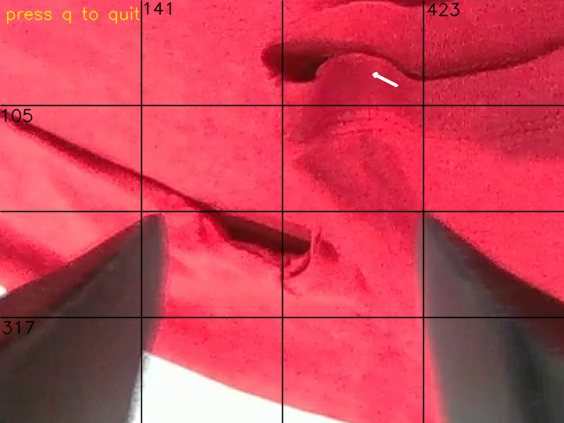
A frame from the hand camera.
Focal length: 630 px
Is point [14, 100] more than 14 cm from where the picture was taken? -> Yep
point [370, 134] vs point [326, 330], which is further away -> My answer is point [326, 330].
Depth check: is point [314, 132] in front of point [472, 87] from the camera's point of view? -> Nope
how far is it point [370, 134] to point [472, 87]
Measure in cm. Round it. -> Looks like 3 cm.
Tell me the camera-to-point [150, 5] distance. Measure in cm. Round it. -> Maybe 18 cm.
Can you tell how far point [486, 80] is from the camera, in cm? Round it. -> Depth: 16 cm.
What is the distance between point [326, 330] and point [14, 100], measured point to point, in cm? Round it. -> That's roughly 15 cm.
